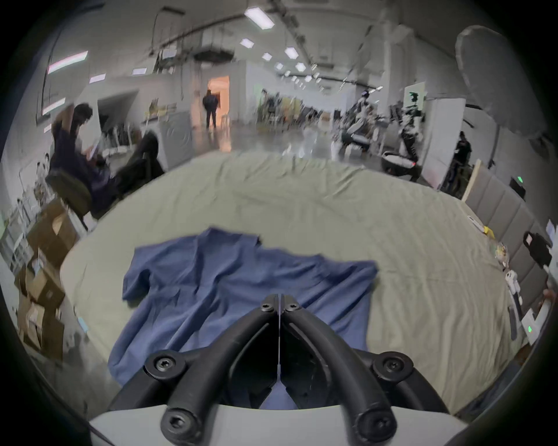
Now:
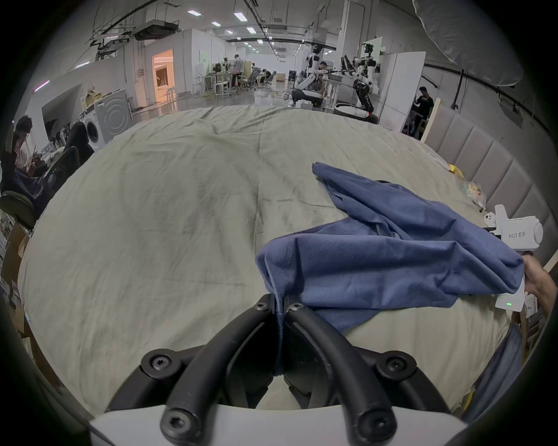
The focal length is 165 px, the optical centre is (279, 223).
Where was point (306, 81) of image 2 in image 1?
[355, 125]
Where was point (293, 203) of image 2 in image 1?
[385, 280]
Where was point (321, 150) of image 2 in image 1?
[394, 229]
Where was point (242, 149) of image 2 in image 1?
[341, 223]
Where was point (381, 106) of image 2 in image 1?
[424, 153]
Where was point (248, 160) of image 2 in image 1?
[349, 238]
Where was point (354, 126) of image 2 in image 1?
[411, 194]
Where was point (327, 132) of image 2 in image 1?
[394, 205]
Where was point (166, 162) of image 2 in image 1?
[279, 223]
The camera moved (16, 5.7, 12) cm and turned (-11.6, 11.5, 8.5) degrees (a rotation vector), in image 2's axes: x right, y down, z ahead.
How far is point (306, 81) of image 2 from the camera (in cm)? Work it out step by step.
Same point in image 1: (355, 125)
Lens distortion: too large to triangulate
Estimated depth ≈ 270.9 cm
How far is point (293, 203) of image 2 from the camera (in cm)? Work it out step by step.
Same point in image 1: (385, 280)
Lens distortion: too large to triangulate
Estimated depth ≈ 24.2 cm
